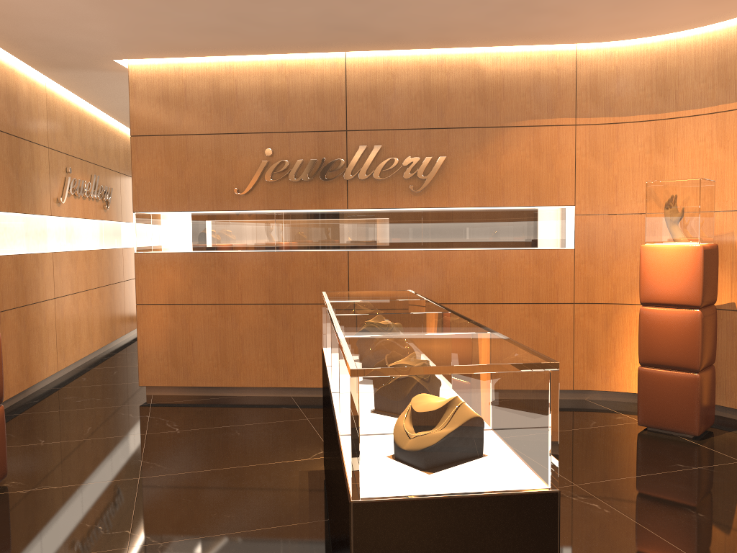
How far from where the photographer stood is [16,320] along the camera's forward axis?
243 inches

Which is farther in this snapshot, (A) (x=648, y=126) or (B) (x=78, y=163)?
(B) (x=78, y=163)

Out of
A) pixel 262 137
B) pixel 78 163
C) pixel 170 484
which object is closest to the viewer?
pixel 170 484

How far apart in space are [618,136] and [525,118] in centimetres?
86

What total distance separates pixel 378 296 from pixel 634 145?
333cm

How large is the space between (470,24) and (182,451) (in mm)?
4066

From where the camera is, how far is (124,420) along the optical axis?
561 cm

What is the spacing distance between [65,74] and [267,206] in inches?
104

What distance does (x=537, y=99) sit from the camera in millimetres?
5945

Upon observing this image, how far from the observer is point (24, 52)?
5.87 metres

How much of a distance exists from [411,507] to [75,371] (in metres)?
6.94

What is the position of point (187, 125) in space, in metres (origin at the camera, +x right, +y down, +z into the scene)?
(-1.77, -1.47, 6.23)

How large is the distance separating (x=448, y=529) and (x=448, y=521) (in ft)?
0.08

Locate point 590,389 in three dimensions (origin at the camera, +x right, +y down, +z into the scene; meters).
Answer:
(2.11, 1.08, 6.07)

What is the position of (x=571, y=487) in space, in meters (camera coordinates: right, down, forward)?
(1.27, 1.33, 4.00)

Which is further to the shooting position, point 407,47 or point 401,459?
point 407,47

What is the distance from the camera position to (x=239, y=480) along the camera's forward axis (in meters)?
4.18

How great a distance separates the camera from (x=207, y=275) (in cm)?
631

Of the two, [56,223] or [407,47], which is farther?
[56,223]

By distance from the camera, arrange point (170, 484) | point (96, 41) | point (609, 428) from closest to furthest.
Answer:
point (170, 484) < point (609, 428) < point (96, 41)

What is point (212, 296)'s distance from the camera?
6319mm

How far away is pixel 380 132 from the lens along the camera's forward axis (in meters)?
6.08

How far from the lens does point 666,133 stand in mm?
5680
